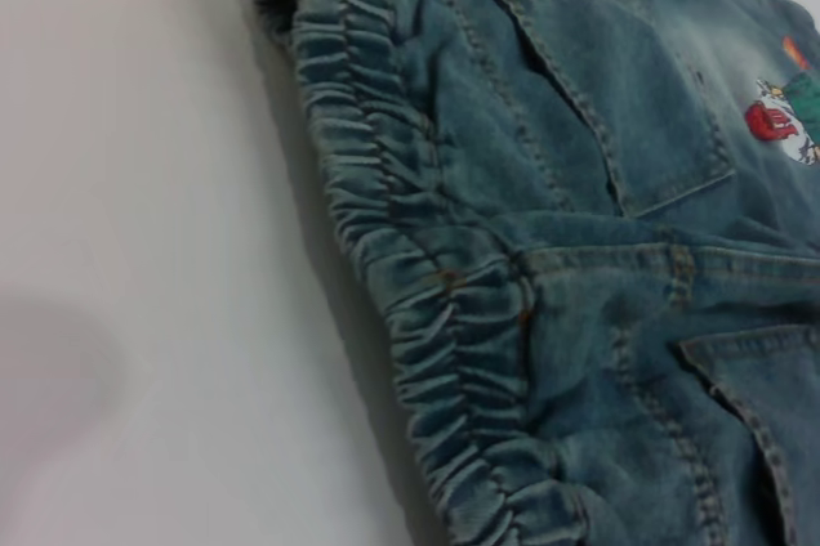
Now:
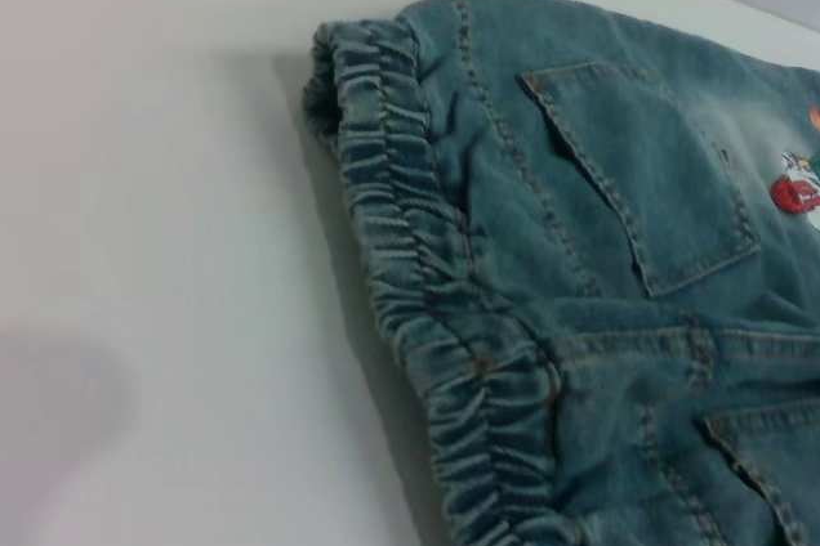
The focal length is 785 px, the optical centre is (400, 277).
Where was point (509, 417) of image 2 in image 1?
[479, 336]
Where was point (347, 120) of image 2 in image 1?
[302, 10]
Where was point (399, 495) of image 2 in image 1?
[361, 418]
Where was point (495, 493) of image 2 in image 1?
[464, 416]
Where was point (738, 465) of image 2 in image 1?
[715, 389]
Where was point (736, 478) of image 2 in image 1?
[714, 402]
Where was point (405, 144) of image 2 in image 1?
[367, 43]
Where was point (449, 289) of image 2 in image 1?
[415, 199]
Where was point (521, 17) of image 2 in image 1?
out of view
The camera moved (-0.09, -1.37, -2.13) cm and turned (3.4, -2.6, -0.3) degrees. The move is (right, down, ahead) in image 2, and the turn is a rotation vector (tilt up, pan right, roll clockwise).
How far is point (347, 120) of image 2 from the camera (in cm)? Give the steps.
In image 1: (302, 10)
Lens distortion: small
Corrected for the turn = (302, 10) rotated by (-3.4, 2.6, 0.3) degrees = (341, 62)
Shift in y = 62 - 120 = -58 px
Pixels from centre = 62 - 277 = -215 px
Depth = (focal length * move down - pixels from centre * move ahead) / shift = (785 * (-1.37) - (-215) * (-2.13)) / (-58) = (-1075.45 - 457.95) / (-58) = -1533.4 / (-58) = 26.4 cm
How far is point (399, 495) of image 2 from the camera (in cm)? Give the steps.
In image 1: (361, 418)
Lens distortion: small
Corrected for the turn = (361, 418) rotated by (-3.4, 2.6, 0.3) degrees = (396, 466)
Shift in y = 466 - 495 = -29 px
Pixels from centre = 466 - 277 = 189 px
Depth = (focal length * move down - pixels from centre * move ahead) / shift = (785 * (-1.37) - 189 * (-2.13)) / (-29) = (-1075.45 - (-402.57)) / (-29) = -672.88 / (-29) = 23.2 cm
